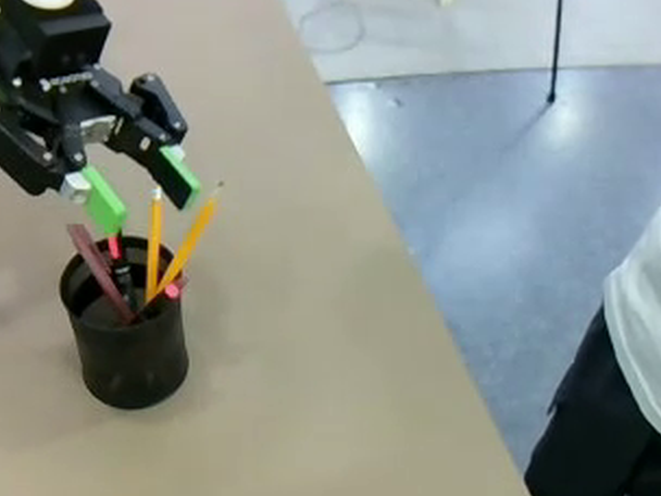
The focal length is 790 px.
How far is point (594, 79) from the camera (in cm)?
263.7
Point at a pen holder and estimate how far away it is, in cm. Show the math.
Position in the image: (133, 364)
Opposite edges: (76, 339), (181, 309)
Apparent size = sqrt((181 - 76)^2 + (339 - 309)^2) = 109 px
Physical size: about 7.5 cm
Depth = focal length * physical size / apparent size = 790 * 7.5 / 109 = 54.4 cm
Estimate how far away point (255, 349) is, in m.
0.608
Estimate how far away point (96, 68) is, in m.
0.478
